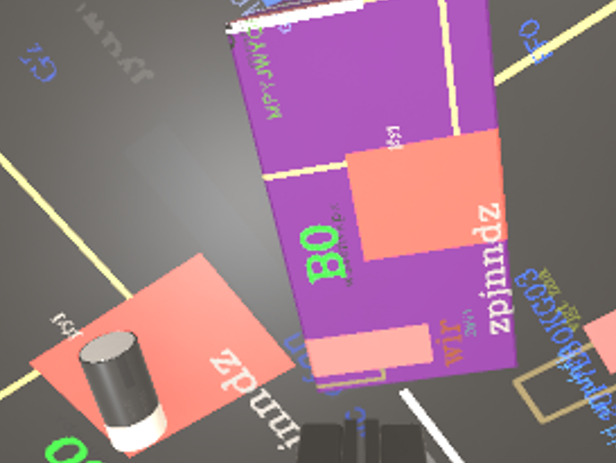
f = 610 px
**Question:** Work out how far the point at [199, 217] is from the camera's viewpoint. (Unit: centimeters)
**Answer:** ~26.3 centimeters

**Question:** Please compute the straight-line distance between the box @ [384, 175] and the battery @ [122, 389]. (Unit: centimeters)
**Answer:** ~18.3 centimeters

**Question:** Checking: how far is the battery @ [122, 389] from my camera right now? (Unit: centimeters)
**Answer:** ~27.3 centimeters

**Question:** please estimate depth for the box @ [384, 175]
(Unit: centimeters)
**Answer:** ~14.4 centimeters

**Question:** How far do you reckon the point at [150, 317] is from the point at [506, 1]? (Unit: centimeters)
**Answer:** ~20.1 centimeters

**Question:** Find the real distance, not the image one, between the point at [201, 357] and the point at [125, 217]. (Unit: centimeters)
**Answer:** ~7.6 centimeters

**Question:** How far off is the point at [506, 1] from whoever took this picture? (Unit: centimeters)
**Answer:** ~21.7 centimeters

**Question:** From this vantage point, how far off is the point at [150, 317]? (Unit: centimeters)
**Answer:** ~28.6 centimeters

